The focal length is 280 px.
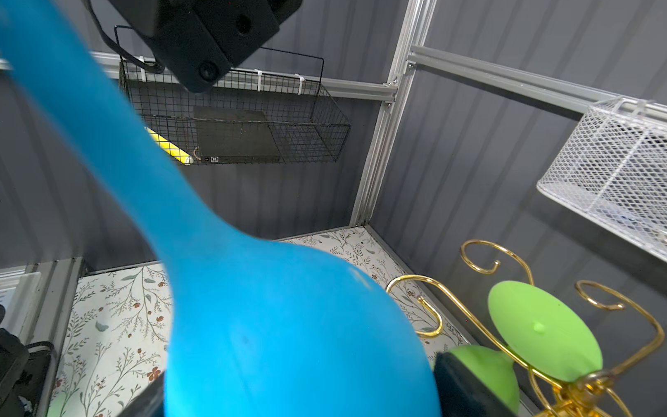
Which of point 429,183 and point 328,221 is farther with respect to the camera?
point 328,221

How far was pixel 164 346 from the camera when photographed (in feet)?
1.509

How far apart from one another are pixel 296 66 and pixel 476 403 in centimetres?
62.3

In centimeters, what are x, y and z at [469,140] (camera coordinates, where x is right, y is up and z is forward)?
(28.5, 13.4, 60.3)

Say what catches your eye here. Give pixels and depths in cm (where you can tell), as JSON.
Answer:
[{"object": "small label", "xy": [214, 159], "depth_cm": 45.0}, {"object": "black wire basket", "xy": [325, 139]}]

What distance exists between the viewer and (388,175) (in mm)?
834

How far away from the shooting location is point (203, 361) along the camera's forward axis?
0.193ft

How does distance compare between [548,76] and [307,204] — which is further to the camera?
[307,204]

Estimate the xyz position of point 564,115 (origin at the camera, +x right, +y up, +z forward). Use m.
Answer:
(0.365, 0.138, 0.462)

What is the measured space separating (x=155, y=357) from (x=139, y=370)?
2.6 centimetres

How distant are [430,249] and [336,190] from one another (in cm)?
30.1

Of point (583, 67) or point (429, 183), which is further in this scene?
point (429, 183)

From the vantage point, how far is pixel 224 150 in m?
0.461

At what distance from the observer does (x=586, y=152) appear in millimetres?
345

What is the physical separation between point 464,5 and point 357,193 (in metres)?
0.497

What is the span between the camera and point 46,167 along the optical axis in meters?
0.463

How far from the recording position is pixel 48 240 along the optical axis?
524mm

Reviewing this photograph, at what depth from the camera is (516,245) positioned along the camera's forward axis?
54.8cm
